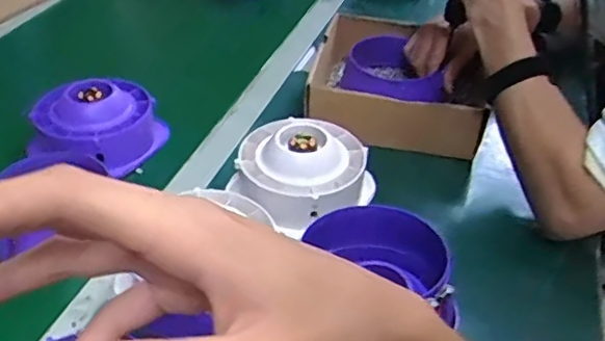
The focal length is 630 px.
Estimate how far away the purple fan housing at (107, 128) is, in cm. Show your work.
Opposite edges: (34, 128), (169, 128)
True span: about 15.3 cm
Apparent span = 169 - 34 = 135 px
Distance from the camera = focal length * true span / apparent span = 630 * 15.3 / 135 = 71.4 cm
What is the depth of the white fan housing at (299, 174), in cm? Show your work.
Opposite edges: (225, 187), (375, 186)
True span: about 15.5 cm
Apparent span = sqrt((375 - 225)^2 + (187 - 186)^2) = 150 px
Distance from the camera = focal length * true span / apparent span = 630 * 15.5 / 150 = 65.1 cm
